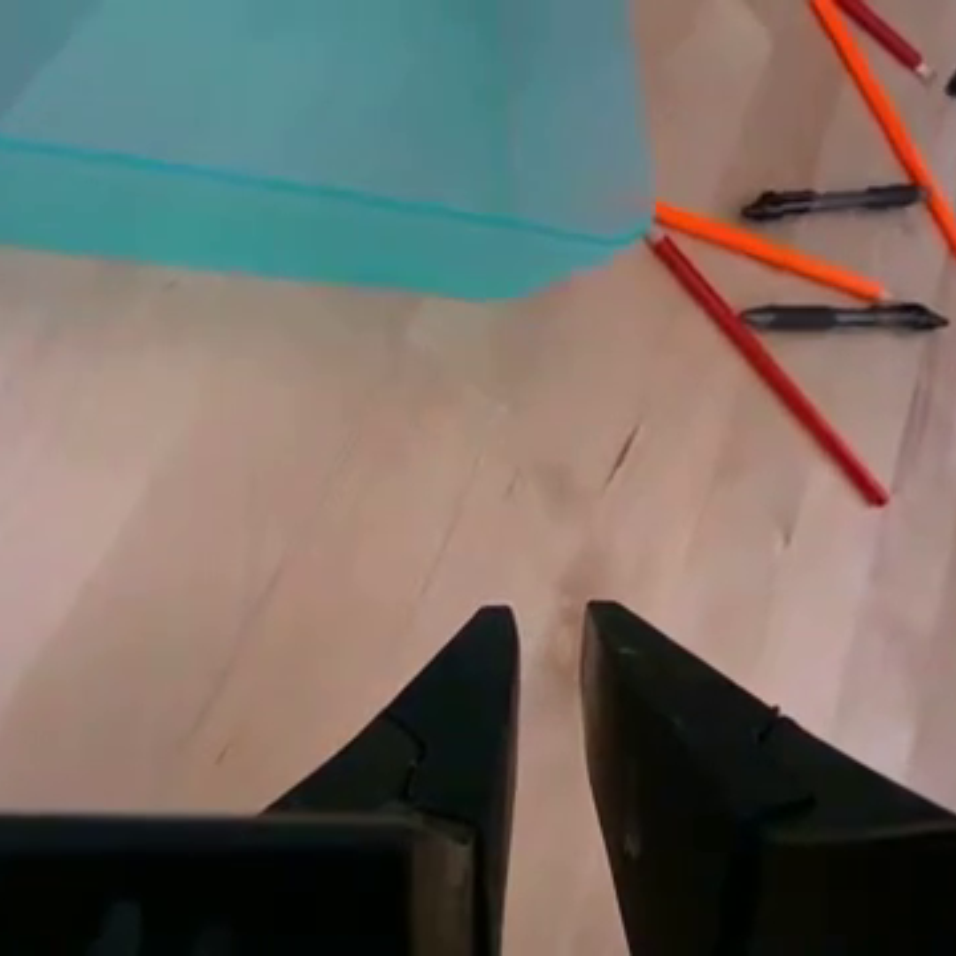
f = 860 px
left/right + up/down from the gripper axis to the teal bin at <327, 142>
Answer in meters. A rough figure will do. left by 0.06 / up by 0.07
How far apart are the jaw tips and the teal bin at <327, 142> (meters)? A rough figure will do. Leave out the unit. 0.25
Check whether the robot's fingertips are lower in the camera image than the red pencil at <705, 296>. yes
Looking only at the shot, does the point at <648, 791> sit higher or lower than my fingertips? lower
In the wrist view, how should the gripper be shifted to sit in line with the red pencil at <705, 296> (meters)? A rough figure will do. right by 0.10 / up by 0.01
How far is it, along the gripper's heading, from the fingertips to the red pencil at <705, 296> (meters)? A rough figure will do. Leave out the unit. 0.28
